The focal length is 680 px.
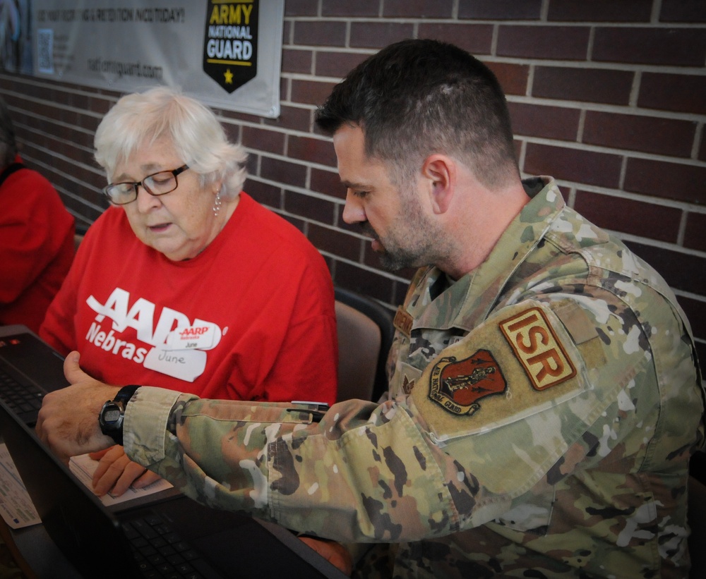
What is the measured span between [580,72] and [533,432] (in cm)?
111

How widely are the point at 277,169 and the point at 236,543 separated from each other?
6.02 ft

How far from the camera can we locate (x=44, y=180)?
2.49m

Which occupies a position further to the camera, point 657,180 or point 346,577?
point 657,180

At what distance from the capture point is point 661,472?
1070mm

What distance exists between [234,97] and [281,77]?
0.89 feet

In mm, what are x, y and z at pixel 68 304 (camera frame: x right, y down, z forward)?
(-868, 45, 2076)

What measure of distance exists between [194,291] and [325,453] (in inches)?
37.0

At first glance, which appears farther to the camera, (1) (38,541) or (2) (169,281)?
(2) (169,281)

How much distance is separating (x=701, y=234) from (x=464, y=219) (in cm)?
67

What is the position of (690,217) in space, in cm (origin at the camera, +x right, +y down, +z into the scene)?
(76, -16, 153)

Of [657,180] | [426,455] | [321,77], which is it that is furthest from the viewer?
[321,77]

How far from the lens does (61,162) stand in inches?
168

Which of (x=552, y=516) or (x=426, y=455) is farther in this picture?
(x=552, y=516)

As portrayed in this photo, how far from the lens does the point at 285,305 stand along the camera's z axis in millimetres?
1658

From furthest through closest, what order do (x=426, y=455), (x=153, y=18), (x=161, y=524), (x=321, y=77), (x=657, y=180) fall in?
(x=153, y=18)
(x=321, y=77)
(x=657, y=180)
(x=161, y=524)
(x=426, y=455)

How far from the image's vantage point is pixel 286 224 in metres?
1.84

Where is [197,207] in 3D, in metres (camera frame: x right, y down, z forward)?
(-0.40, -0.21, 1.76)

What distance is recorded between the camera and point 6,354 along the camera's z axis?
1739 millimetres

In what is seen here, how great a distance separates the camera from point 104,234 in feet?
6.64

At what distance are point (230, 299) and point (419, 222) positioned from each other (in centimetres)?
67

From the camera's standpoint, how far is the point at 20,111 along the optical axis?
476 cm

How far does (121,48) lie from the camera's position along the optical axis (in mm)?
3406
